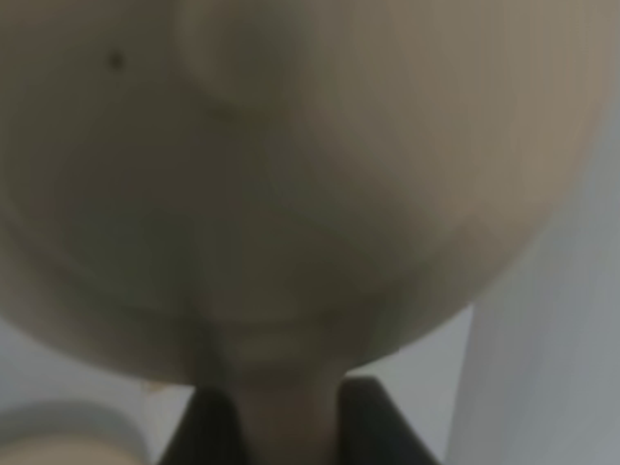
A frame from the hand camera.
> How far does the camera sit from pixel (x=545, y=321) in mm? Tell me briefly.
Estimated at 454 mm.
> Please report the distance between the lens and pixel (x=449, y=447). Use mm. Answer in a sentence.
The depth is 499 mm.
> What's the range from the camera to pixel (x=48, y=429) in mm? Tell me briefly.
Close to 257 mm.
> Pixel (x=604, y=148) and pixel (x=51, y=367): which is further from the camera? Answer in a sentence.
Pixel (x=604, y=148), it's more distant.
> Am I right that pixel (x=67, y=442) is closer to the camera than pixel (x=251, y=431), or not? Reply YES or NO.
NO
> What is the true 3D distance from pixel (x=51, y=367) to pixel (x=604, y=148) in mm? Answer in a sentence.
They're about 246 mm apart.
